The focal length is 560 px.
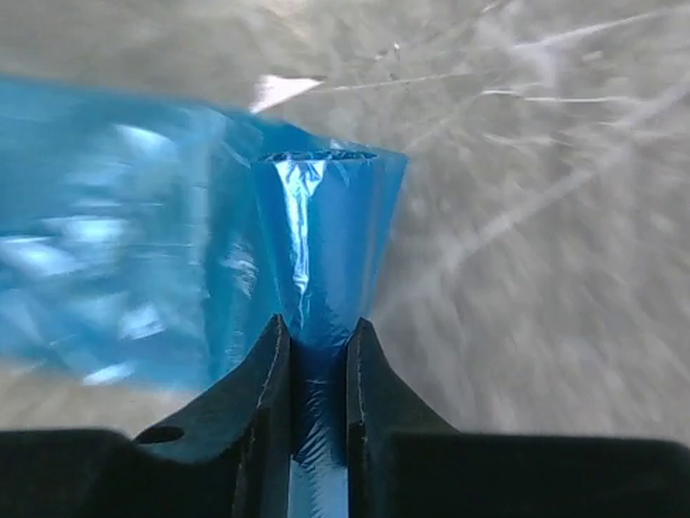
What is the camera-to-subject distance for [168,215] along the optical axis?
196 millimetres

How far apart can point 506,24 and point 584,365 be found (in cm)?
13.9

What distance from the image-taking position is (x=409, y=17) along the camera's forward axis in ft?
0.625

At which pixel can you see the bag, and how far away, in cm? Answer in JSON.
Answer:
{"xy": [304, 266], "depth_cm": 12.0}

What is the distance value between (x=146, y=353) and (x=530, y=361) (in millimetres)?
154

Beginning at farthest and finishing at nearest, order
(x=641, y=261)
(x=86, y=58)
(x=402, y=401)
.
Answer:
(x=641, y=261)
(x=86, y=58)
(x=402, y=401)

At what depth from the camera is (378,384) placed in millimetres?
97

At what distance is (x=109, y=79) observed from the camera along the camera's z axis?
0.616 feet

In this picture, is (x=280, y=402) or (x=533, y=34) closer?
(x=280, y=402)

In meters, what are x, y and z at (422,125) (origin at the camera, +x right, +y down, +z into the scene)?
(0.028, -0.048, 0.200)

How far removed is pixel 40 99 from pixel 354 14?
0.358 feet

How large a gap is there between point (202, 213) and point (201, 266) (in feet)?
0.066

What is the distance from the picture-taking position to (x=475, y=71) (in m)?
0.197

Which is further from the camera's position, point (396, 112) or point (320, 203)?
point (396, 112)

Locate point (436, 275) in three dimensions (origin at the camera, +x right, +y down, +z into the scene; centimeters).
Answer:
(3.5, 0.6, 21.6)

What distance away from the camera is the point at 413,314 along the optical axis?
0.722 ft

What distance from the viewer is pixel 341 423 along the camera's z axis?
127mm

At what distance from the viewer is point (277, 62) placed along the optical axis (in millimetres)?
191
